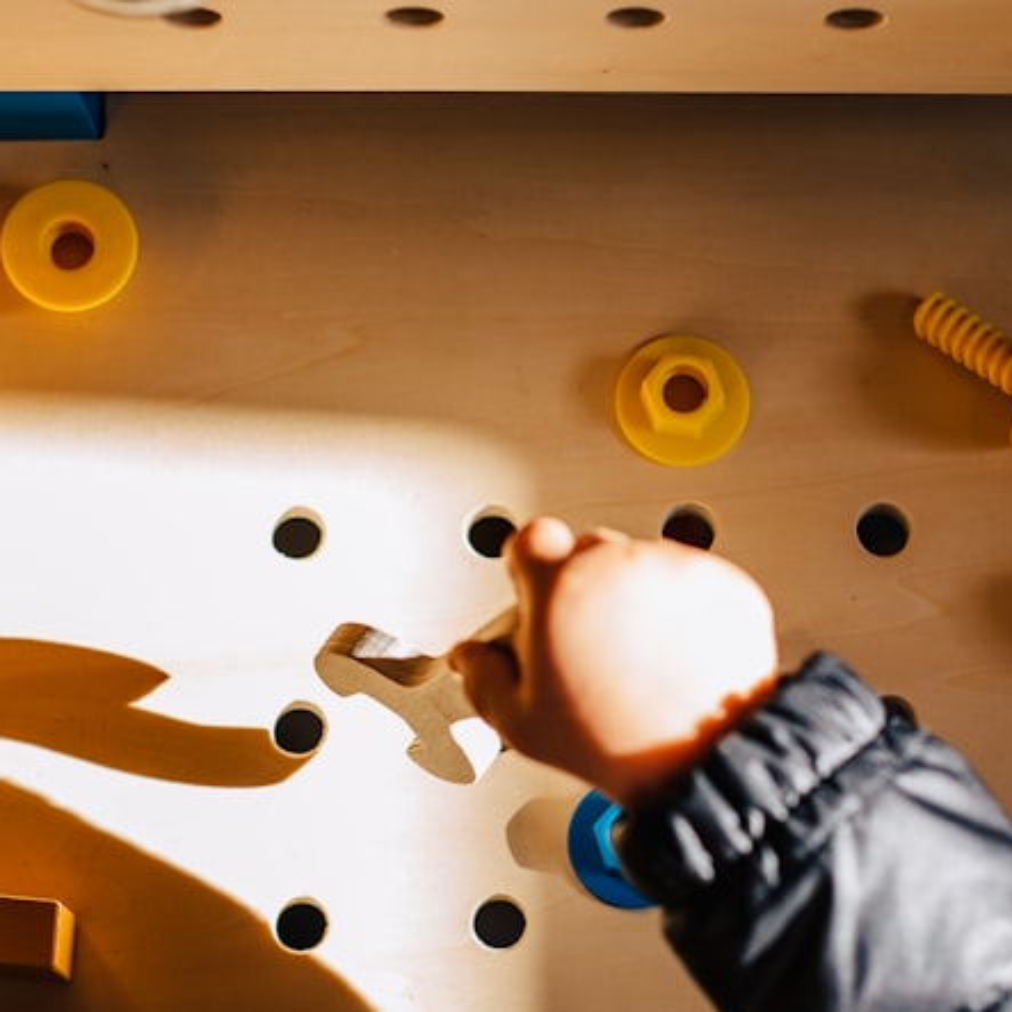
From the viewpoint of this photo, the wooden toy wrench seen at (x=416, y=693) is 84.6 centimetres away.
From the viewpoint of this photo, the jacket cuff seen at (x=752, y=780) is 73.3 centimetres away.
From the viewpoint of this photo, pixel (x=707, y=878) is 73.9 centimetres away.
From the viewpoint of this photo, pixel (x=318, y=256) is 87.6 centimetres away.
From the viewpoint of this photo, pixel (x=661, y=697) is 74.4 centimetres away.
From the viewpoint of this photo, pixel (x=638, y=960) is 85.9 centimetres away.
